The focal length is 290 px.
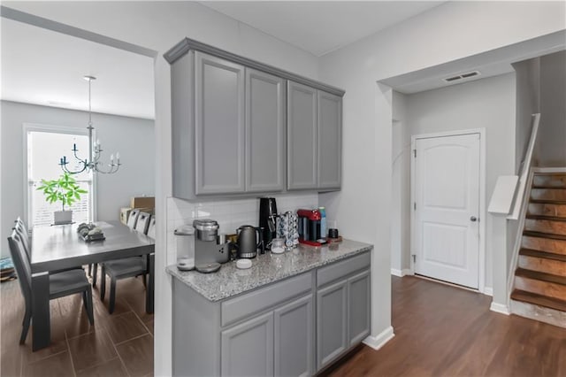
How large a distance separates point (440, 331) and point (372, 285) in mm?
912

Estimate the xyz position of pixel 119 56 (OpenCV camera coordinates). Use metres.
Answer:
(-1.71, -1.39, 3.05)

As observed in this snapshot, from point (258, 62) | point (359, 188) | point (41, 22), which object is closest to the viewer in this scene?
point (41, 22)

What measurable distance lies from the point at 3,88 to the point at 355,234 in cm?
514

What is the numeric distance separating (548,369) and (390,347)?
117cm

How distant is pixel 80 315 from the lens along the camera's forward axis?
3.17 metres

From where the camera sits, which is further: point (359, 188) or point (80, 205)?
point (80, 205)

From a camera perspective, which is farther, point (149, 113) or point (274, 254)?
point (149, 113)

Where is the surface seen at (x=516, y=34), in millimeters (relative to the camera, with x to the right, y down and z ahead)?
(1459, -963, 1814)

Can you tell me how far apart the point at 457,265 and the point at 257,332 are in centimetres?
342

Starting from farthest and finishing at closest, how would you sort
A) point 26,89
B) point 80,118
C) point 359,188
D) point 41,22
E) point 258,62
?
1. point 80,118
2. point 26,89
3. point 359,188
4. point 258,62
5. point 41,22

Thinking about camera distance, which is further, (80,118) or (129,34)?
(80,118)

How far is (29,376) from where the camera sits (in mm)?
2221

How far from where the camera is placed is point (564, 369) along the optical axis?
7.48 feet

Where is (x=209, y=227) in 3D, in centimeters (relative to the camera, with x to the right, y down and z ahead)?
(-48, 25, 188)

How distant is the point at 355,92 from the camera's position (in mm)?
2699

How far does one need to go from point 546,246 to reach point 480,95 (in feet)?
6.62

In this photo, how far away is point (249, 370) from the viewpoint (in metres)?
1.72

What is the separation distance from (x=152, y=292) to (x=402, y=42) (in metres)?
3.44

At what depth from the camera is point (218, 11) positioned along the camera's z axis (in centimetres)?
221

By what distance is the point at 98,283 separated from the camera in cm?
409

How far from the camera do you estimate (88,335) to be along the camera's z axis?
9.10 ft

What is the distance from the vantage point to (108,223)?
4.45 m
